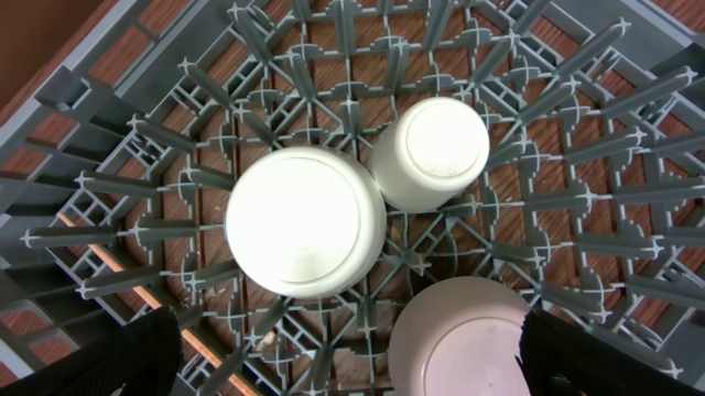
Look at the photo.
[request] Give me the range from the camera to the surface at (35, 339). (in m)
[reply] 0.25 meters
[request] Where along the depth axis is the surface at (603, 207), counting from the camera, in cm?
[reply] 31 centimeters
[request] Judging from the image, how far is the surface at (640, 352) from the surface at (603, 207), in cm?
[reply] 12 centimeters
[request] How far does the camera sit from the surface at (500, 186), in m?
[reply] 0.32 meters
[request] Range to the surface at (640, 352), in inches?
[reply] 9 inches
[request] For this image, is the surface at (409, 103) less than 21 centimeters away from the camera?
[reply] no
